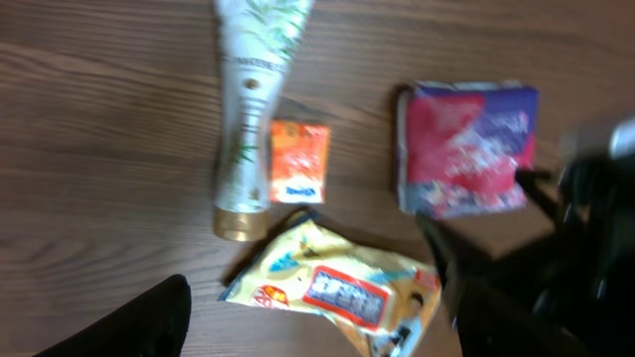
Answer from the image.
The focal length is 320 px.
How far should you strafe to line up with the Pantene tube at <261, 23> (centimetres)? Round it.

4 cm to the left, more or less.

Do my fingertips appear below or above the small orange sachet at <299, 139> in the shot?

In the shot, the fingertips are below the small orange sachet at <299, 139>.

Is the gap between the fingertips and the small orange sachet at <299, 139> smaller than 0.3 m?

yes

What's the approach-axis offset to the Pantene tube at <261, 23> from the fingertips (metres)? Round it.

About 0.20 m along the axis.

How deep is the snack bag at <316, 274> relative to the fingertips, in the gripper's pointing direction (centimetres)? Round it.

The snack bag at <316, 274>: 18 cm.

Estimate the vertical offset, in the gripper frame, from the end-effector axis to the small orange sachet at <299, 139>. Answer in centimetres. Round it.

The gripper should go 2 cm down.

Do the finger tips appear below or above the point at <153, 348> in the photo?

In the photo, the finger tips are above the point at <153, 348>.

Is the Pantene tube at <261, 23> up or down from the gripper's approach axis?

It's up in the gripper's frame.

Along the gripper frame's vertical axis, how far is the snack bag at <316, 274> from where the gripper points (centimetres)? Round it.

Move 15 cm down.

